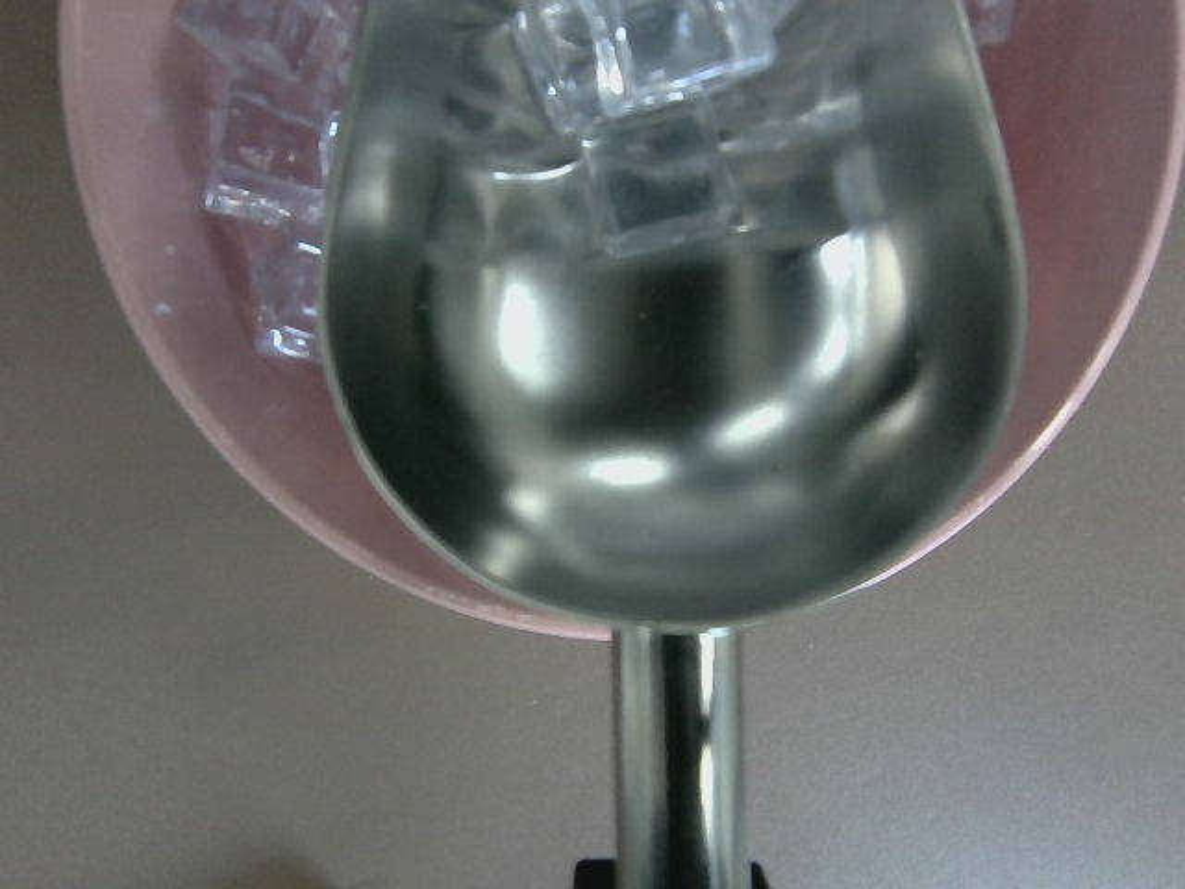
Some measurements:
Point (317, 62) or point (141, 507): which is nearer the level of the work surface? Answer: point (141, 507)
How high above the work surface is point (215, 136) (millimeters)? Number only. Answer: 68
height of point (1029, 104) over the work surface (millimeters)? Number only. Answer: 66
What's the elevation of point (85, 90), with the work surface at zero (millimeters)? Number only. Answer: 95
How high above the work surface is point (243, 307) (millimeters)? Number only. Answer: 69
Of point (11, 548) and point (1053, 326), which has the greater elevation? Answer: point (1053, 326)
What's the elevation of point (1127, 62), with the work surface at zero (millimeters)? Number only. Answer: 89
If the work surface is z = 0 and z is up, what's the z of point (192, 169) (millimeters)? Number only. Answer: 72
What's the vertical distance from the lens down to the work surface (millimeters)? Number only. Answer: 252
